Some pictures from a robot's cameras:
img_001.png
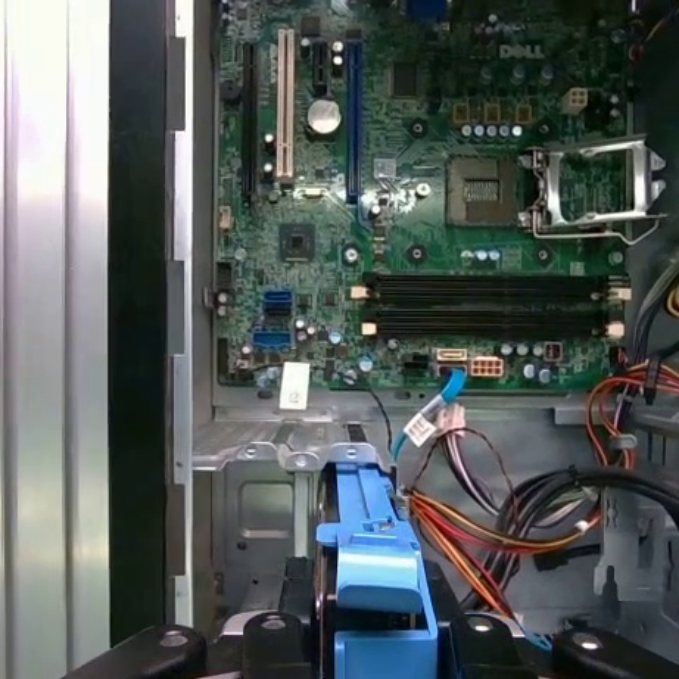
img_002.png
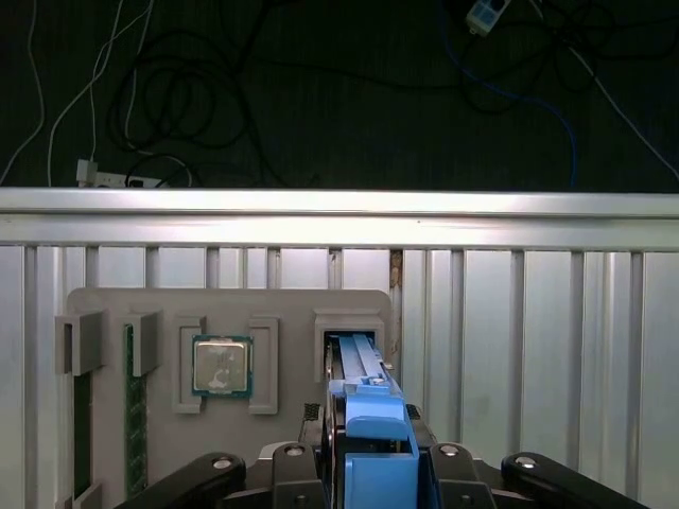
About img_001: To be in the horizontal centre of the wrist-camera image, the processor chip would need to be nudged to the left.
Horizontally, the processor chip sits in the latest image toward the left.
